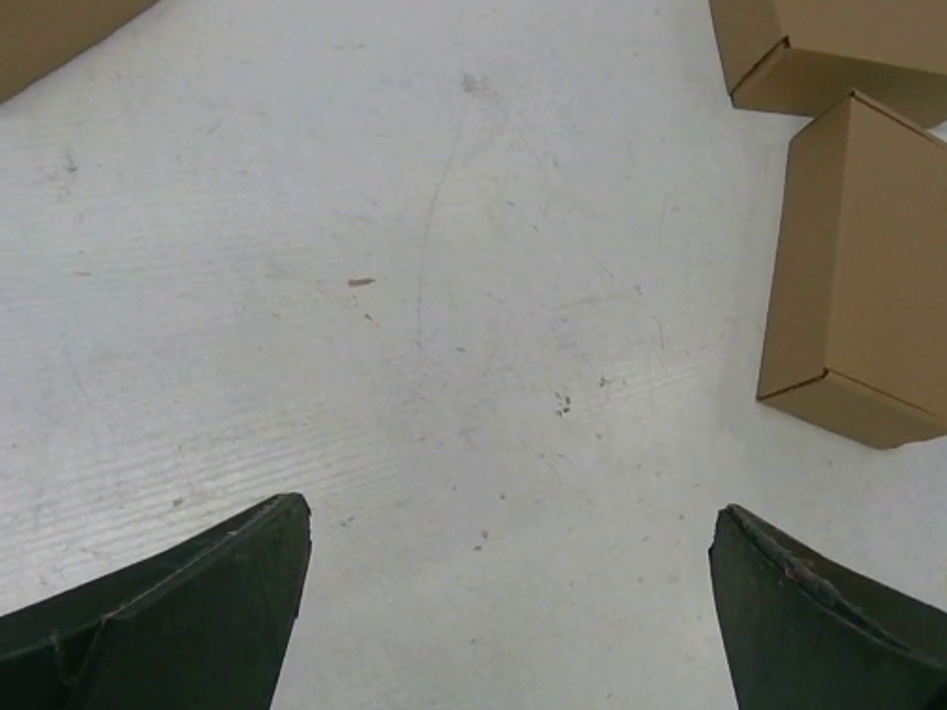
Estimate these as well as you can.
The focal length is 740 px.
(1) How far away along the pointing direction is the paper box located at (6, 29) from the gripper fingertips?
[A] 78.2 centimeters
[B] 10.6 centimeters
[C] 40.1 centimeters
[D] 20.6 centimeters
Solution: D
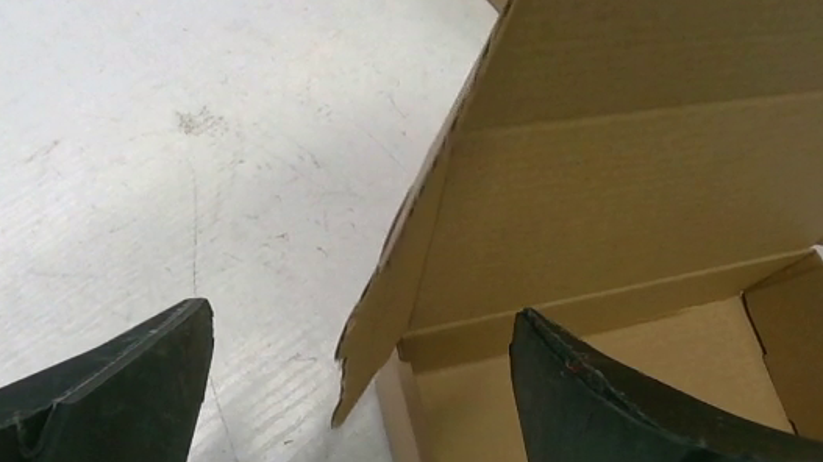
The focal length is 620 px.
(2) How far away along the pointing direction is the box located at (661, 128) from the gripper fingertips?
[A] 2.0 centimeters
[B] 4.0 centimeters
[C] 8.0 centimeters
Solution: A
